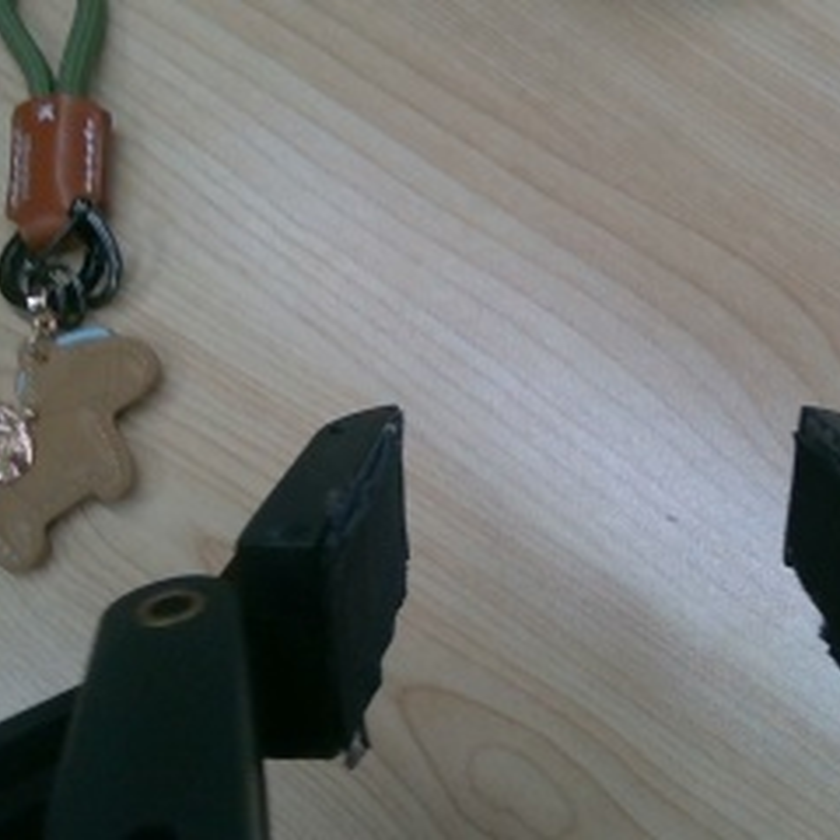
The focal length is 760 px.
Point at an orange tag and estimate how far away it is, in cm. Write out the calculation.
Location: (57, 124)
Opposite edges: (13, 171), (104, 175)
Span in pixels = √((104 - 13)² + (175 - 171)²) = 91 px
Physical span ≈ 2.2 cm
Distance = focal length · physical span / span in pixels = 760 · 2.2 / 91 = 18.4 cm
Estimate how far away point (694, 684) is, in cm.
16.4
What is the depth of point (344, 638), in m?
0.073
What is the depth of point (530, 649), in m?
0.166
